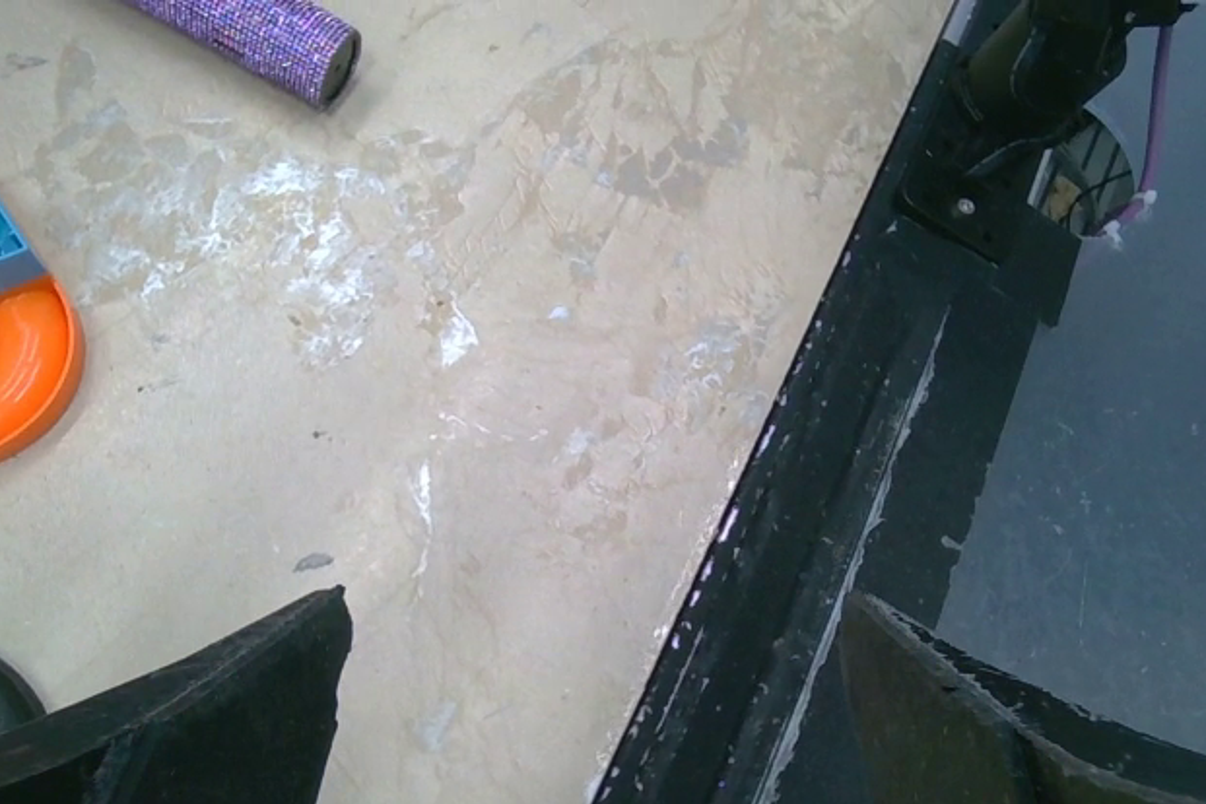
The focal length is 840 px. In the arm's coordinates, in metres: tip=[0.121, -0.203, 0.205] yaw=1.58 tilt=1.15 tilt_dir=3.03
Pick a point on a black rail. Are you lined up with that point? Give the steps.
Black rail: pixel (812, 525)
Going straight down, the gripper lands at: (485, 670)
Offset right in the image ≈ 0.146 m
Offset up in the image ≈ 0.068 m
Image right, in the arm's axes = (cos(yaw), sin(yaw)) = (cos(1.58), sin(1.58)) = (-0.009, 1.000)
Image up, in the arm's axes = (-sin(yaw), cos(yaw)) = (-1.000, -0.009)
Move = offset right · image right + offset up · image up = 0.146 · (-0.009, 1.000) + 0.068 · (-1.000, -0.009) = (-0.069, 0.145) m
Target = tip + move = (0.121, -0.203) + (-0.069, 0.145) = (0.052, -0.058) m
Distance to move = √((-0.069)² + 0.145²) = 0.161 m
Lined up (within 0.02 m)? 0.161 ≥ 0.02, so no
